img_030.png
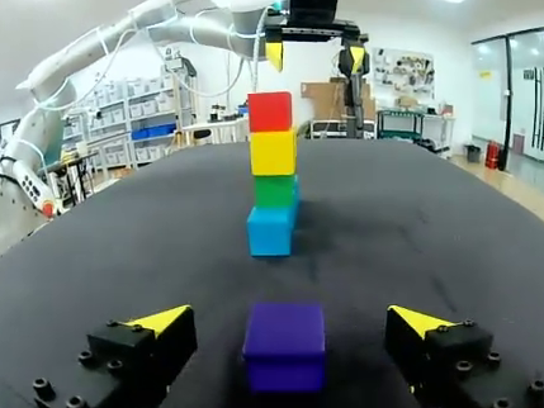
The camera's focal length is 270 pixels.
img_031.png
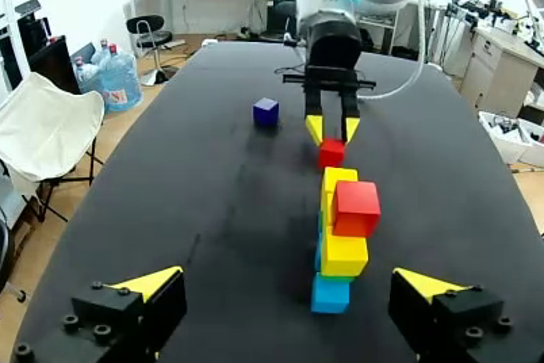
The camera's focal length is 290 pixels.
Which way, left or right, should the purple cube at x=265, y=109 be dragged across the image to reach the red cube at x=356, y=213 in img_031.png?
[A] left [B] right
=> B
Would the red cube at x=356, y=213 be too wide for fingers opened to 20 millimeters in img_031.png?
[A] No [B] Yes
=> B
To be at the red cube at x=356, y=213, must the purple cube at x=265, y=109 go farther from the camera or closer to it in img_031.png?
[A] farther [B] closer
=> B
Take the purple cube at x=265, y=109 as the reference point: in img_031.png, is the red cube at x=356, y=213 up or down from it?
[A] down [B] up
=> A
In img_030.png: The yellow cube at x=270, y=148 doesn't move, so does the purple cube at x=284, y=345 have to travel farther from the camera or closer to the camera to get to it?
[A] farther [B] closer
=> A
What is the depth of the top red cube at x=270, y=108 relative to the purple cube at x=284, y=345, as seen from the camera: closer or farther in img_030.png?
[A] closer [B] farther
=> B
